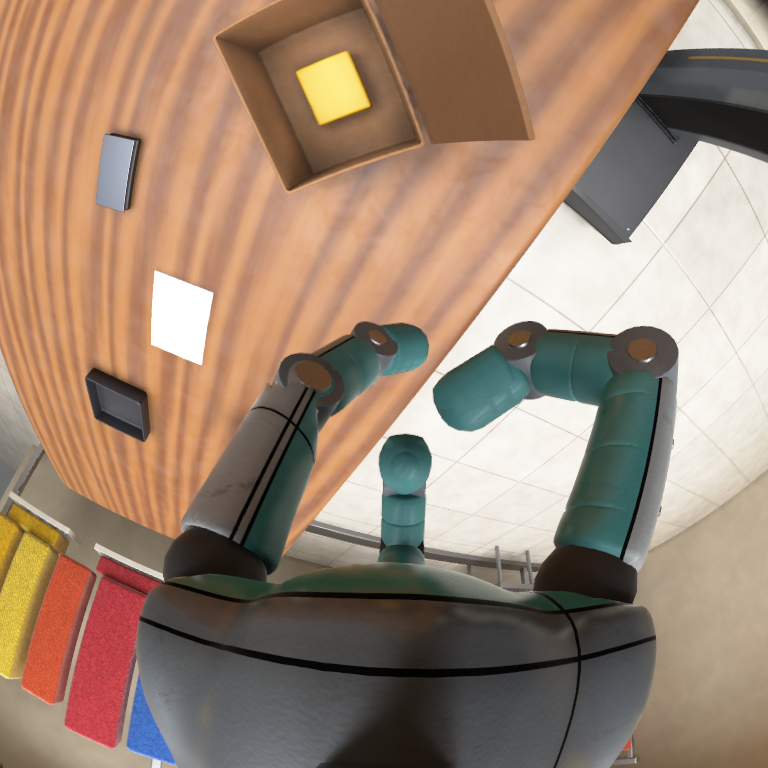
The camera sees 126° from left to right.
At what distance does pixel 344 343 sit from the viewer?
10.2 cm

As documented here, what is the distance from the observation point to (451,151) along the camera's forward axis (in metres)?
0.27

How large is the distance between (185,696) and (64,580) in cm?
240.4

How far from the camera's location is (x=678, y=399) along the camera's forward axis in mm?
1503

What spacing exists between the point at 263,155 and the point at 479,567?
12.325ft

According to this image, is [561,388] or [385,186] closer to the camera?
[561,388]

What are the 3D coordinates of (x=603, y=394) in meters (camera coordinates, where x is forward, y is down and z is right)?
(0.066, 0.002, 0.048)

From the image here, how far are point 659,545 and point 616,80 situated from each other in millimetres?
5017

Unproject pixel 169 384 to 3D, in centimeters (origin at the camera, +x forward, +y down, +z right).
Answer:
(49.9, 0.1, -35.0)

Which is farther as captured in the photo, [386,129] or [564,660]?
[386,129]

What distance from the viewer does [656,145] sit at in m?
0.57

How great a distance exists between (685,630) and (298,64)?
5149mm

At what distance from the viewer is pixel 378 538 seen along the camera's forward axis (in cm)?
263.8

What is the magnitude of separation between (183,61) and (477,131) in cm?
31.4

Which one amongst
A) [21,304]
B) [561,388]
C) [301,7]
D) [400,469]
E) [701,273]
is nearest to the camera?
[561,388]

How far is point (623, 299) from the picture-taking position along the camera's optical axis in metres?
1.16

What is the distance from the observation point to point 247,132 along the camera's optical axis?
26.2cm

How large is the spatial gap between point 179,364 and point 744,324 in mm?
2322

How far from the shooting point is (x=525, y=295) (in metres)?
1.20

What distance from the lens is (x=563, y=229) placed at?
1011 mm

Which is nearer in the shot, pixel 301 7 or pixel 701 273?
pixel 301 7

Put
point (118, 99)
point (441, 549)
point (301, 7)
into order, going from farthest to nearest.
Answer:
point (441, 549) > point (118, 99) > point (301, 7)

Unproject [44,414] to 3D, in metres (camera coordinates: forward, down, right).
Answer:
(0.604, 0.079, -0.883)
